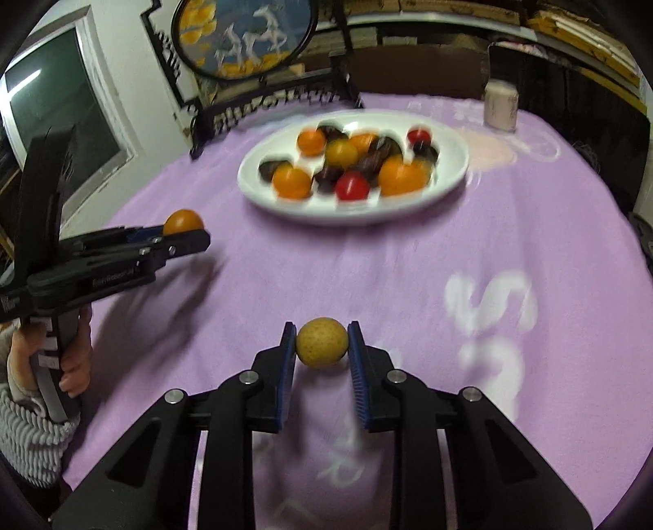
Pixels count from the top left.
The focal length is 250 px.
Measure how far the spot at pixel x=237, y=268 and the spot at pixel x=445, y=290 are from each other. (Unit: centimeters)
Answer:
17
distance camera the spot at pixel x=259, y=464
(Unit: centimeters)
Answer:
10
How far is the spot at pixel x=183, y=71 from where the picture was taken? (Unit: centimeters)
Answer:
96
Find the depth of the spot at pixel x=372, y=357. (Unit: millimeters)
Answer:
91
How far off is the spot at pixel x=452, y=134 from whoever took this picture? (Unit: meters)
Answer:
0.24
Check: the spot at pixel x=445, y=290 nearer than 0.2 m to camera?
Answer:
Yes.
